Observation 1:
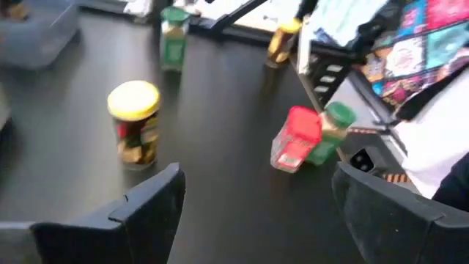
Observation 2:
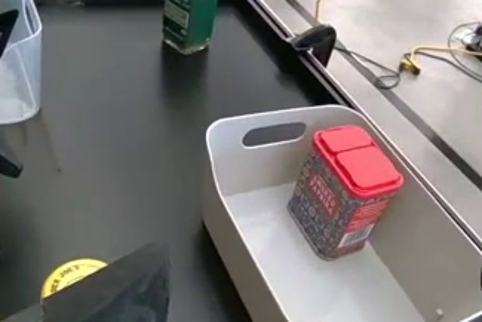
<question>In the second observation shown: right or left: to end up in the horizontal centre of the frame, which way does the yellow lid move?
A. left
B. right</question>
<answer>B</answer>
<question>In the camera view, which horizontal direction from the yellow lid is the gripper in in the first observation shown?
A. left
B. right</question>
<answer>B</answer>
